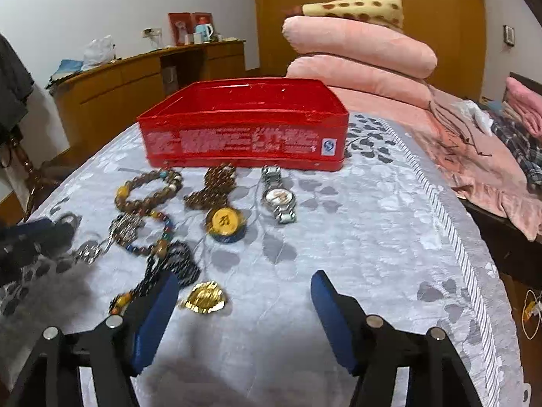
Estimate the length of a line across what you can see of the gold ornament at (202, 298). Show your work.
Physical span ≈ 2.1 cm
Opposite edges: (198, 283), (207, 314)
Span in pixels = √((207 - 198)² + (314 - 283)²) = 32 px
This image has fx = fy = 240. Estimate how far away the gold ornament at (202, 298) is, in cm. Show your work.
Depth = focal length · physical span / span in pixels = 240 · 2.1 / 32 = 15.8 cm
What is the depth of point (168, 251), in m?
0.174
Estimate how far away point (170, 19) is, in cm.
178.7
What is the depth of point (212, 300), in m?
0.142
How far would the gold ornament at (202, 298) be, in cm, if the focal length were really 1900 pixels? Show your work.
Depth = focal length · physical span / span in pixels = 1900 · 2.1 / 32 = 124.7 cm
